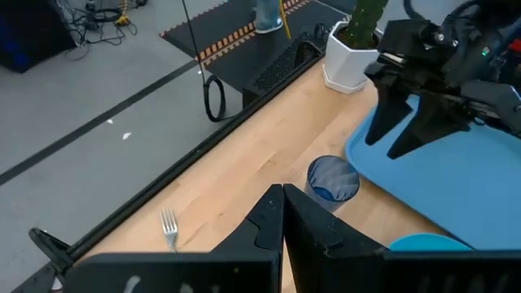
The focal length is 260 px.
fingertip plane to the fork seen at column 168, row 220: 32.1 cm
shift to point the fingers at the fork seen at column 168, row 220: Left by 18.8 cm / down by 24.1 cm
